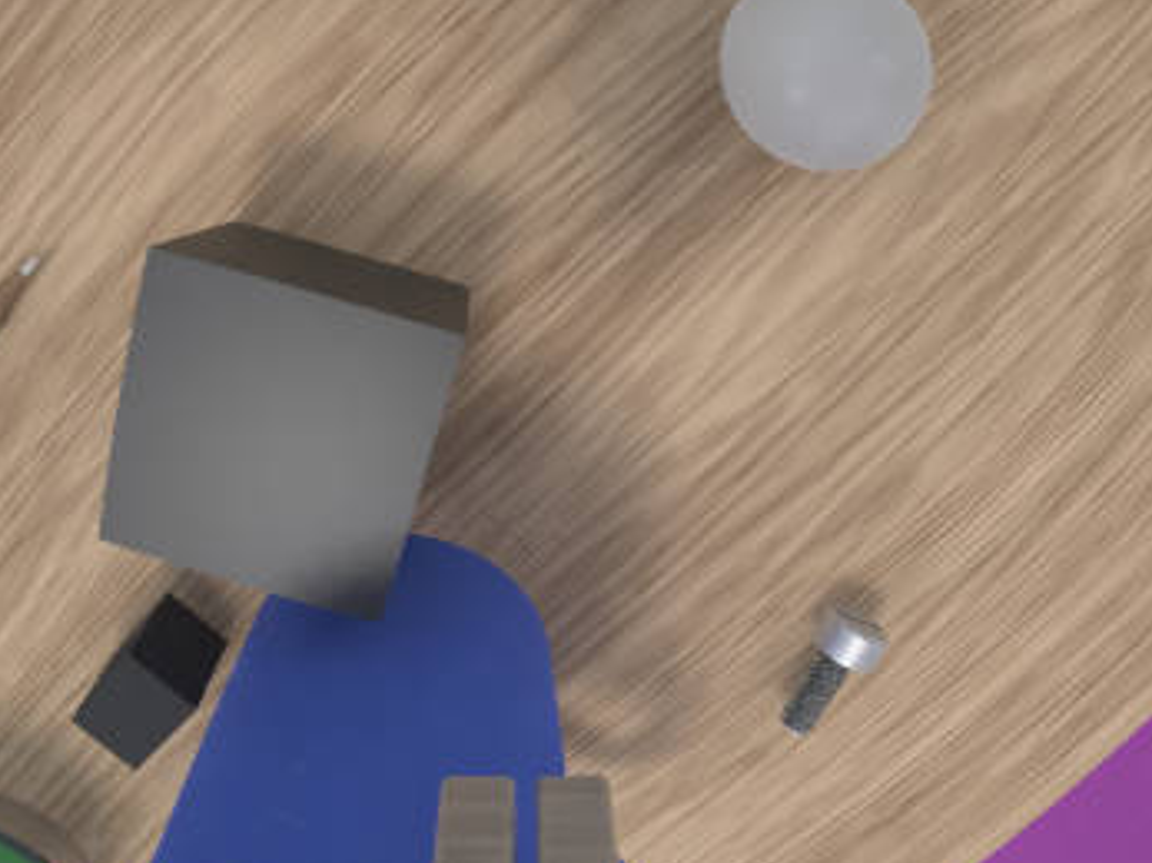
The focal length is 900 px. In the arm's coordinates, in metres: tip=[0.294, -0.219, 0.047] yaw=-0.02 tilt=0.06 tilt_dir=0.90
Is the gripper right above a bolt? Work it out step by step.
Bolt: at (844, 652)
Going straight down, the gripper lands at: (500, 439)
Error right in the image: about 0.083 m
Error up in the image: about -0.051 m
Image right, in the arm's axes = (cos(yaw), sin(yaw)) = (cos(-0.02), sin(-0.02)) = (1.000, -0.020)
Image up, in the arm's axes = (-sin(yaw), cos(yaw)) = (0.020, 1.000)
Move = error right * image right + error up * image up = 0.083 * (1.000, -0.020) + (-0.051) * (0.020, 1.000) = (0.082, -0.053) m
New position = tip + move = (0.294, -0.219) + (0.082, -0.053) = (0.376, -0.272) m
Length of the move = sqrt(0.082^2 + (-0.053)^2) = 0.098 m
Lined up (within 0.02 m)? 0.098 >= 0.02, so no
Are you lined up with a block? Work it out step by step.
Block: at (151, 682)
Going straight down, the gripper lands at: (500, 439)
Error right in the image: about -0.080 m
Error up in the image: about -0.045 m
Image right, in the arm's axes = (cos(yaw), sin(yaw)) = (cos(-0.02), sin(-0.02)) = (1.000, -0.020)
Image up, in the arm's axes = (-sin(yaw), cos(yaw)) = (0.020, 1.000)
Move = error right * image right + error up * image up = -0.080 * (1.000, -0.020) + (-0.045) * (0.020, 1.000) = (-0.081, -0.043) m
New position = tip + move = (0.294, -0.219) + (-0.081, -0.043) = (0.213, -0.262) m
Length of the move = sqrt((-0.081)^2 + (-0.043)^2) = 0.092 m
Lined up (within 0.02 m)? 0.092 >= 0.02, so no
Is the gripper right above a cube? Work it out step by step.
Cube: at (280, 413)
Going straight down, the gripper lands at: (500, 439)
Error right in the image: about -0.036 m
Error up in the image: about 0.023 m
Image right, in the arm's axes = (cos(yaw), sin(yaw)) = (cos(-0.02), sin(-0.02)) = (1.000, -0.020)
Image up, in the arm's axes = (-sin(yaw), cos(yaw)) = (0.020, 1.000)
Move = error right * image right + error up * image up = -0.036 * (1.000, -0.020) + 0.023 * (0.020, 1.000) = (-0.036, 0.024) m
New position = tip + move = (0.294, -0.219) + (-0.036, 0.024) = (0.258, -0.195) m
Length of the move = sqrt((-0.036)^2 + 0.024^2) = 0.043 m
Lined up (within 0.02 m)? 0.043 >= 0.02, so no
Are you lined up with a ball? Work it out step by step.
Ball: at (824, 64)
Going straight down, the gripper lands at: (500, 439)
Error right in the image: about 0.058 m
Error up in the image: about 0.080 m
Image right, in the arm's axes = (cos(yaw), sin(yaw)) = (cos(-0.02), sin(-0.02)) = (1.000, -0.020)
Image up, in the arm's axes = (-sin(yaw), cos(yaw)) = (0.020, 1.000)
Move = error right * image right + error up * image up = 0.058 * (1.000, -0.020) + 0.080 * (0.020, 1.000) = (0.060, 0.079) m
New position = tip + move = (0.294, -0.219) + (0.060, 0.079) = (0.354, -0.140) m
Length of the move = sqrt(0.060^2 + 0.079^2) = 0.099 m
Lined up (within 0.02 m)? 0.099 >= 0.02, so no
